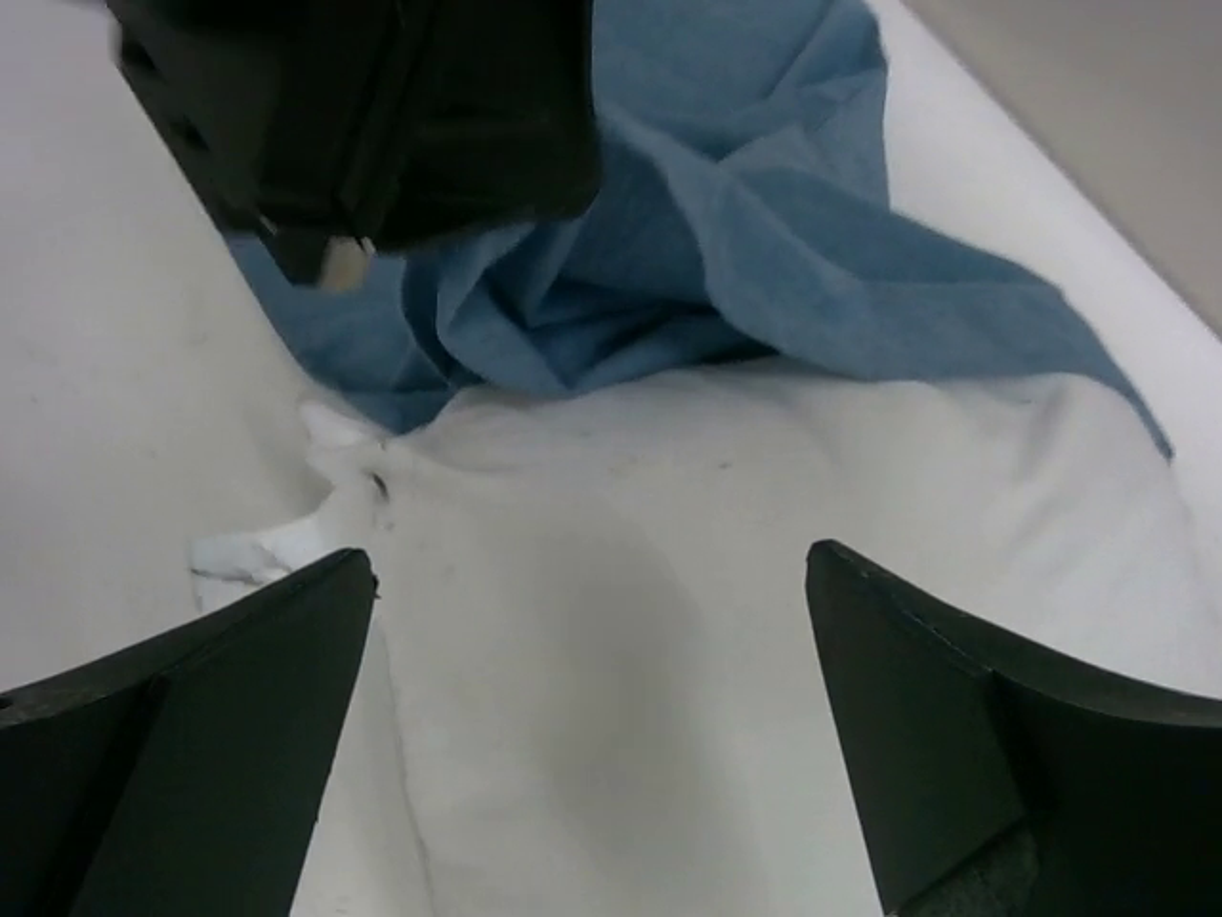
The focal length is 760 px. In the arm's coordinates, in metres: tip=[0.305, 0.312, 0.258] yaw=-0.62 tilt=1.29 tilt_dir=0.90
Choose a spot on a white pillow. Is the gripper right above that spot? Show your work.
White pillow: at (516, 602)
Where the gripper would land: (559, 635)
Gap right in the image ≈ -0.013 m
Gap up in the image ≈ 0.011 m
Image right, in the arm's axes = (cos(yaw), sin(yaw)) = (cos(-0.62), sin(-0.62)) = (0.814, -0.581)
Image up, in the arm's axes = (-sin(yaw), cos(yaw)) = (0.581, 0.814)
Move = gap right × image right + gap up × image up = -0.013 × (0.814, -0.581) + 0.011 × (0.581, 0.814) = (-0.004, 0.017) m
Target = tip + move = (0.305, 0.312) + (-0.004, 0.017) = (0.301, 0.329) m
Distance to move = √((-0.004)² + 0.017²) = 0.017 m
Lined up (within 0.02 m)? 0.017 < 0.02, so yes
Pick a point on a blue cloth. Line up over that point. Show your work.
Blue cloth: at (707, 128)
Where the gripper would land: (559, 635)
Gap right in the image ≈ 0.094 m
Gap up in the image ≈ 0.334 m
Image right, in the arm's axes = (cos(yaw), sin(yaw)) = (cos(-0.62), sin(-0.62)) = (0.814, -0.581)
Image up, in the arm's axes = (-sin(yaw), cos(yaw)) = (0.581, 0.814)
Move = gap right × image right + gap up × image up = 0.094 × (0.814, -0.581) + 0.334 × (0.581, 0.814) = (0.271, 0.217) m
Target = tip + move = (0.305, 0.312) + (0.271, 0.217) = (0.576, 0.529) m
Distance to move = √(0.271² + 0.217²) = 0.347 m
Lined up before the move (within 0.02 m)? 0.347 ≥ 0.02, so no
